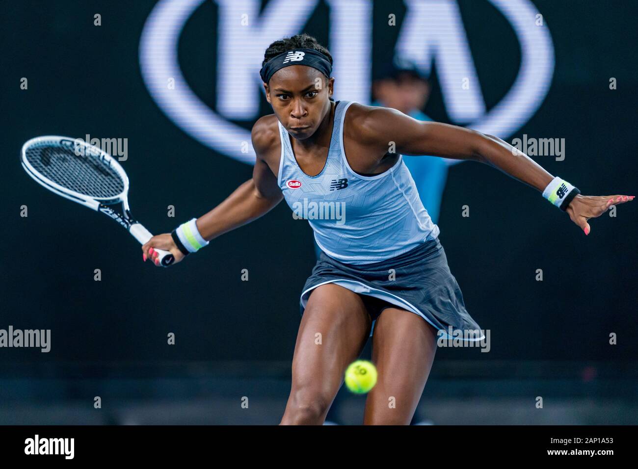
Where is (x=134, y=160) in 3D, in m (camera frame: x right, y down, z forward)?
(-1.11, -0.44, 9.19)

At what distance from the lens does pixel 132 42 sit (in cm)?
905

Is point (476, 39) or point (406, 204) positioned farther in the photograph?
point (476, 39)

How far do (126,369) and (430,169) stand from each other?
3.09 meters

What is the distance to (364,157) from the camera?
16.9 feet

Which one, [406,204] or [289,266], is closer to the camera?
[406,204]

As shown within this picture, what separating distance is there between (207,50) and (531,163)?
4271mm

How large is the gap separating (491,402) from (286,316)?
1.40m

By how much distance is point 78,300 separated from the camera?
9305mm

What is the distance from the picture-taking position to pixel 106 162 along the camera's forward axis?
700cm

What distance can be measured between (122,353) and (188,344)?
408 mm

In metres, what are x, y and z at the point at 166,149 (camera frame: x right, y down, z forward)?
(-0.92, -0.51, 9.20)

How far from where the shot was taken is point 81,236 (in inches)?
366

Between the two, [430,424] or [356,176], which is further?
[430,424]

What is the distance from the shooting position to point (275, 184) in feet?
19.4

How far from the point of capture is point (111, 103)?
914cm

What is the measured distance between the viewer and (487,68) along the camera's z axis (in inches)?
356

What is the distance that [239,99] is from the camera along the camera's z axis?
901cm

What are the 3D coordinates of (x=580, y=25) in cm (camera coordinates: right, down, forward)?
(155, -124, 905)

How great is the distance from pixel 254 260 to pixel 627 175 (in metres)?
2.33

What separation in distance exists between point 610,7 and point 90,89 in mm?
3132
